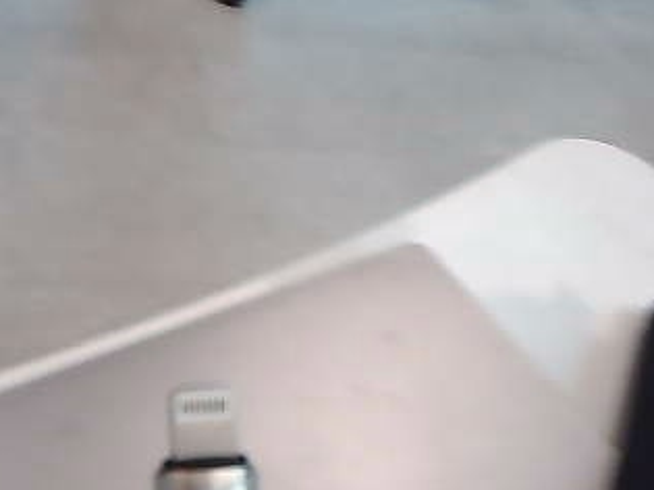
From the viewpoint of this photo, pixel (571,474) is 0.4 m away.
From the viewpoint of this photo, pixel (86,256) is 1.4 m away.
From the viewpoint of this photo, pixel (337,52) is 1.9 m away.
